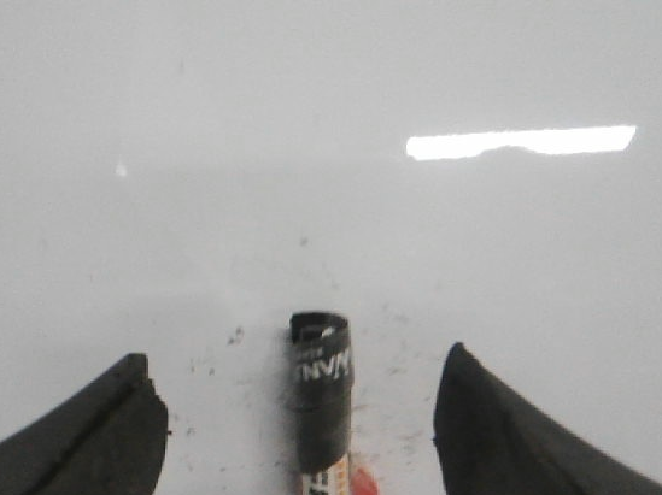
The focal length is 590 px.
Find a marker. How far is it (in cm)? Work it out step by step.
Position in the image: (322, 372)
Opposite edges: (297, 445), (349, 444)
Size in pixels = sqrt((349 - 297)^2 + (445 - 444)^2) = 52 px
True size ≈ 1.7 cm
Distance from the camera = focal length * true size / size in pixels = 590 * 1.7 / 52 = 19.3 cm
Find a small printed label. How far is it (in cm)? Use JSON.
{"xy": [324, 488], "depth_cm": 19.4}
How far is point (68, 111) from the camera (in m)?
0.205
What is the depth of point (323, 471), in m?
0.193
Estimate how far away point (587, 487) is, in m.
0.068
